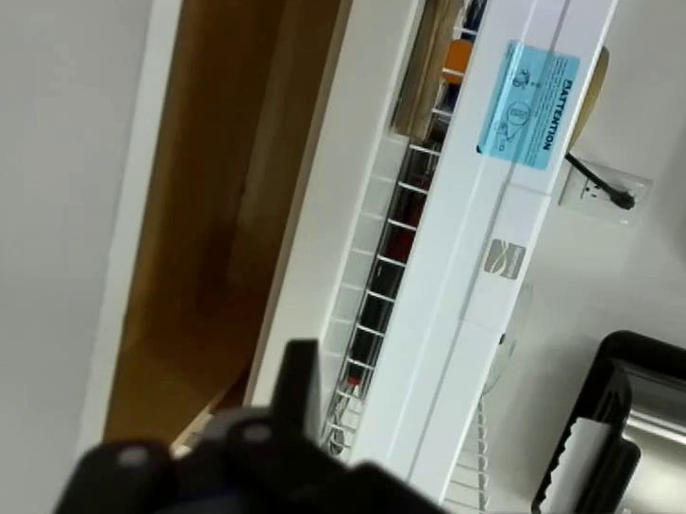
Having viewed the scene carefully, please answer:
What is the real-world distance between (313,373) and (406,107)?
35.4 cm

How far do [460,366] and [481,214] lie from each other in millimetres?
138

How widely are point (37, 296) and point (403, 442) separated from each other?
0.468m

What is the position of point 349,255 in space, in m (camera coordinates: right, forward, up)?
(0.005, 0.482, 0.001)

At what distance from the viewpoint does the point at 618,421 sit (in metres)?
0.890

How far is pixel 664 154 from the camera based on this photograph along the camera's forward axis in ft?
3.298

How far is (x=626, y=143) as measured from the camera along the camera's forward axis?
3.321 feet

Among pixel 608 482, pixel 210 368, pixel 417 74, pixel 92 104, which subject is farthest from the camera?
pixel 608 482

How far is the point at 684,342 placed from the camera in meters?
1.046

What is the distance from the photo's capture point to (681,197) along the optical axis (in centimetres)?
101.1

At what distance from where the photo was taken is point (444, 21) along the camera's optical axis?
45.9 cm

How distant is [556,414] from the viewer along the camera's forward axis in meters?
1.106

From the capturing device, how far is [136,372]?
0.556 m

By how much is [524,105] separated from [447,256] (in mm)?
144

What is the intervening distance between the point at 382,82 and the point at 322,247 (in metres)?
0.117

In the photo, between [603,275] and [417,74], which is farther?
[603,275]

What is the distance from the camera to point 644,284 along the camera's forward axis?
1042mm

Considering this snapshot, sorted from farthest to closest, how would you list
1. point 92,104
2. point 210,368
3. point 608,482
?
point 608,482 → point 210,368 → point 92,104

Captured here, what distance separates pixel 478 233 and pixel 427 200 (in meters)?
0.053

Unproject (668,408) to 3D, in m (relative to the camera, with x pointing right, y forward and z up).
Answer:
(0.424, 0.876, -0.198)

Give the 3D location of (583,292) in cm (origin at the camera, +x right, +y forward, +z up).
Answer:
(37.5, 106.1, -5.6)

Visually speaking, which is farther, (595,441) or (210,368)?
(595,441)

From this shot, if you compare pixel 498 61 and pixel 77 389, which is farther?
pixel 498 61
